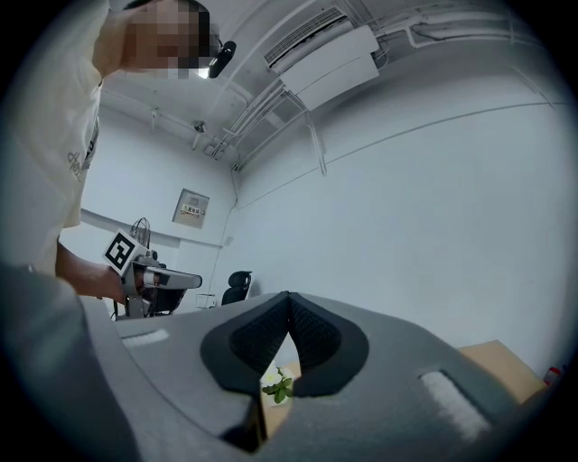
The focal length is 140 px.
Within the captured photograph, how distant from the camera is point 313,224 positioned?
1.07 meters

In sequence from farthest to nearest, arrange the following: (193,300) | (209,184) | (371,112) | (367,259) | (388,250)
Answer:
(209,184), (193,300), (371,112), (367,259), (388,250)

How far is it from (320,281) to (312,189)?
75.6 cm

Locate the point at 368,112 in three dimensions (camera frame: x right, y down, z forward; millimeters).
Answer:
(736, -1067, 929)

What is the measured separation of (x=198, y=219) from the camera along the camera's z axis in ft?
6.02

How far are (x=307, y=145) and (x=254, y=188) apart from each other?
979 millimetres

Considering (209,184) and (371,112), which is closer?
(371,112)

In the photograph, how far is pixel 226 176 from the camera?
2.25 m

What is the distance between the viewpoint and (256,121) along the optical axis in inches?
61.50

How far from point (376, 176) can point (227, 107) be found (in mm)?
2062

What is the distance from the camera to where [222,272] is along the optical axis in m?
1.87

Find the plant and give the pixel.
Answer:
(275, 383)

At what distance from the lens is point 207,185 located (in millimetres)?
1991

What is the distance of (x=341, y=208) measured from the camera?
93.7cm

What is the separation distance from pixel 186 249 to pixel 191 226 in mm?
348

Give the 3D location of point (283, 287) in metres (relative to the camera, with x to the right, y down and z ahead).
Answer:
(-0.051, 0.513, 1.119)

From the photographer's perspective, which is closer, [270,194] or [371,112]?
[371,112]

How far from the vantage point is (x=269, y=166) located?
1810 millimetres
